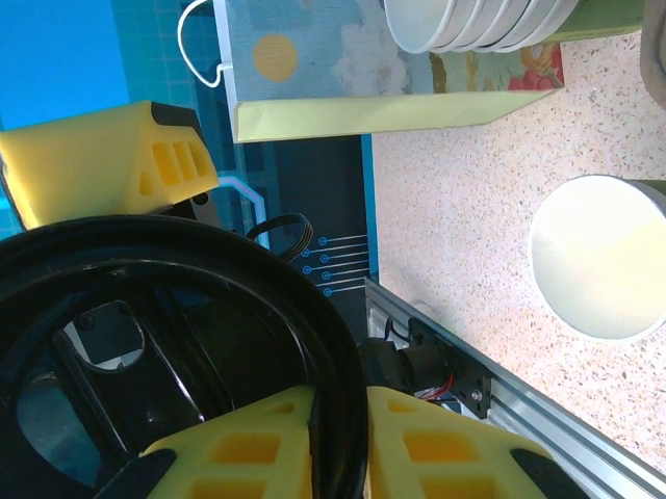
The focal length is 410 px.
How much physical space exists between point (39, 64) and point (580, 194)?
0.783m

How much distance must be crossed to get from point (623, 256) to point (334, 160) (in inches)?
24.36

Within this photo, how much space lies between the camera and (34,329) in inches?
3.30

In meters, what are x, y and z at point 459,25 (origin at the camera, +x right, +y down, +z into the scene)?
(0.064, -0.117, 0.207)

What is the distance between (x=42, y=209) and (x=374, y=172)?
0.702 meters

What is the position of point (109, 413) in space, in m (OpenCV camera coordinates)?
(-0.054, 0.038, 0.096)

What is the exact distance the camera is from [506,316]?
0.452 metres

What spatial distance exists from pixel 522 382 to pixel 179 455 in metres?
0.455

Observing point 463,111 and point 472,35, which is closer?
point 472,35

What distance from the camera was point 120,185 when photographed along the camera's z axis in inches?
3.29

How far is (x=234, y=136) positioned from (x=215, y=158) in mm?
409

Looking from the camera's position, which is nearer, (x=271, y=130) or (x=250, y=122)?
(x=250, y=122)

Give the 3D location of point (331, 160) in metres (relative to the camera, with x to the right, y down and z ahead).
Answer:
(-0.006, -0.185, 0.810)

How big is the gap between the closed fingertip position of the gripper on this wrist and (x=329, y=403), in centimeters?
1.2

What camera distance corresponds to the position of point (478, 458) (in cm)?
6.1

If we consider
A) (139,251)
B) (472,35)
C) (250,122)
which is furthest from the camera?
(250,122)

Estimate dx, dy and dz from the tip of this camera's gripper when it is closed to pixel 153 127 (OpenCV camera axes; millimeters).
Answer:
(-44, -64, 2)

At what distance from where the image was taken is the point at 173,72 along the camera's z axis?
0.698 m

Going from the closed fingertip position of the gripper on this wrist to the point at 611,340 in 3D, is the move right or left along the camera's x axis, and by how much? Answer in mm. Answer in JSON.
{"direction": "right", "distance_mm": 140}

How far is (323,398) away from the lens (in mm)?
82

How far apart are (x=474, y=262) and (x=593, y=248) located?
9.80 inches

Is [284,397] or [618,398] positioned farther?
[618,398]

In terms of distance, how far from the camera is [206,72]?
713 mm

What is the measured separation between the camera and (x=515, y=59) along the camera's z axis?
0.325m

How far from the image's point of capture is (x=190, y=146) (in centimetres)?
11.5

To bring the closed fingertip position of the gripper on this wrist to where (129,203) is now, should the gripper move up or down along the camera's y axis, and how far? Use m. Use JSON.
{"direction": "up", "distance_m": 0.045}

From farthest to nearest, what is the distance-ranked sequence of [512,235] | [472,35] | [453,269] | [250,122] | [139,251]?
1. [453,269]
2. [512,235]
3. [250,122]
4. [472,35]
5. [139,251]
